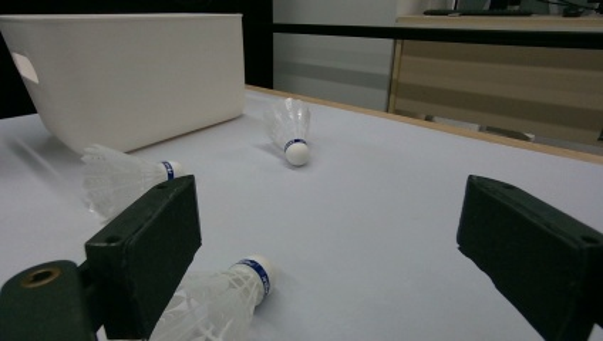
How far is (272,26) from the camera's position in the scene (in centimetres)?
141.1

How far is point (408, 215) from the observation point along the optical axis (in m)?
0.258

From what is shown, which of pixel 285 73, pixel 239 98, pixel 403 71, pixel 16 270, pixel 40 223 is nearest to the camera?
pixel 16 270

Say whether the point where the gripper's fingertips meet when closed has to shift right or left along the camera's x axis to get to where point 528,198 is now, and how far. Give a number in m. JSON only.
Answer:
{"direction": "right", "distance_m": 0.051}

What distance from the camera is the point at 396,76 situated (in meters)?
1.463

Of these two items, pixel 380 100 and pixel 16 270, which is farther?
pixel 380 100

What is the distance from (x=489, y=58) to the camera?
4.013ft

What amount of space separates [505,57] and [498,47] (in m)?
0.047

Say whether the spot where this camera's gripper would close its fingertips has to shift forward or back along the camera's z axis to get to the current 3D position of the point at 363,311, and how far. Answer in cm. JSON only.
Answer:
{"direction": "forward", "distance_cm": 6.3}

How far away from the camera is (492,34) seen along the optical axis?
2.999ft

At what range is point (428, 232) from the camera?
238mm

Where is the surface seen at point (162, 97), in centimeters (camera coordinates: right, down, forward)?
(-16.7, -8.8, 37.3)

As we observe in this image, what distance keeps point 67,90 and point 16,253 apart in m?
0.166

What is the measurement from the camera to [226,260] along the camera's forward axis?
211 mm

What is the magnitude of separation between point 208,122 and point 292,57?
1.442 m

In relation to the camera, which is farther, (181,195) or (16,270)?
(16,270)

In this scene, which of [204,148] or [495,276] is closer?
[495,276]

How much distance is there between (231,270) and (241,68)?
1.160 feet

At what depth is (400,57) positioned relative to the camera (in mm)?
1427

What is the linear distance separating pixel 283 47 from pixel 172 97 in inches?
59.56

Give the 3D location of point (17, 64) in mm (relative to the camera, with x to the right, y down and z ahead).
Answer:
(-332, -124, 361)

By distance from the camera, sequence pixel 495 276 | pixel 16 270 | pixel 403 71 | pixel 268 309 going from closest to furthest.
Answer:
pixel 495 276 → pixel 268 309 → pixel 16 270 → pixel 403 71

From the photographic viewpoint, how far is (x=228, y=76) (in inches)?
17.19

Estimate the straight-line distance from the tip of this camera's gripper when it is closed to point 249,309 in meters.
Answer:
0.080

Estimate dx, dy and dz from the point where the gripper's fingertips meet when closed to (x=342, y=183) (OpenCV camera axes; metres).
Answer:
(0.032, 0.007, 0.193)

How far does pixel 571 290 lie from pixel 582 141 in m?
1.467

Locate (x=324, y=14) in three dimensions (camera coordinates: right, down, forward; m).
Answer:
(0.121, -0.785, 1.557)
